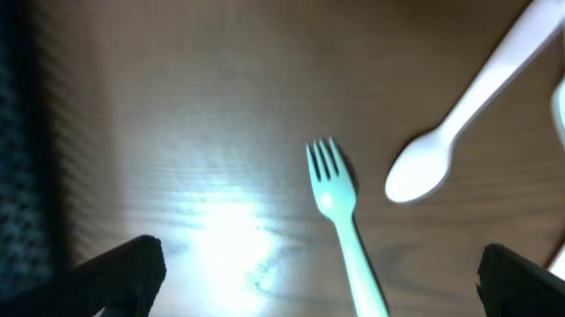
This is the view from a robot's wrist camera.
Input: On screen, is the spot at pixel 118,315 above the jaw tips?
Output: no
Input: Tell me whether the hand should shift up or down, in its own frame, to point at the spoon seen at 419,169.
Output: down
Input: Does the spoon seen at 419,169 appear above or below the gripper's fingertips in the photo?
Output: above
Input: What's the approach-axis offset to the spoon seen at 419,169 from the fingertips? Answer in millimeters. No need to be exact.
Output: 126
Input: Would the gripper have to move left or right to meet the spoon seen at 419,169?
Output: right
